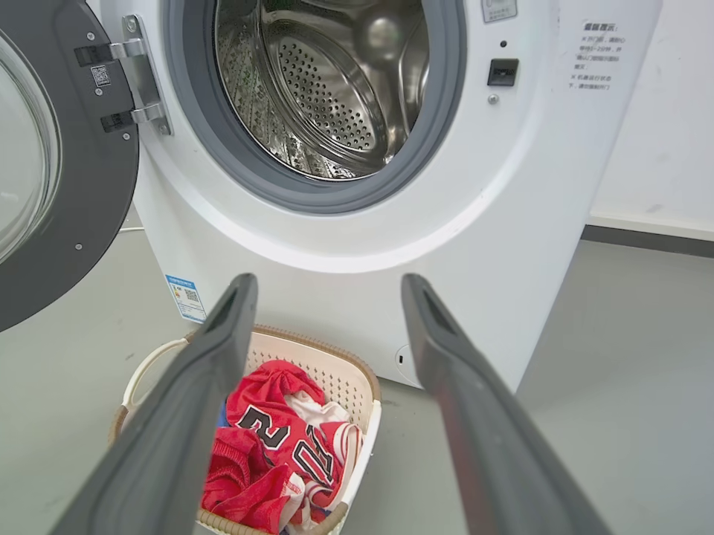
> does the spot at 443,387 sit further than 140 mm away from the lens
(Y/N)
N
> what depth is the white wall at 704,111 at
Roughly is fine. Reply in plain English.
The camera is 762 mm from the white wall at 704,111.
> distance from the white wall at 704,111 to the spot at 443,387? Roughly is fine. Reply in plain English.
1013 mm or so.
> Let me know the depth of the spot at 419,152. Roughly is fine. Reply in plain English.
About 389 mm.
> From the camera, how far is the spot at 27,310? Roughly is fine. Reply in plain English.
Maybe 408 mm.
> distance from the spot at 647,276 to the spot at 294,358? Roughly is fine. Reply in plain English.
Estimated: 819 mm.
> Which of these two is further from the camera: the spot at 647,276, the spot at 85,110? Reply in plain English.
Probably the spot at 647,276.
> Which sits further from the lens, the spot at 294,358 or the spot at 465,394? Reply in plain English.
The spot at 294,358 is the more distant one.
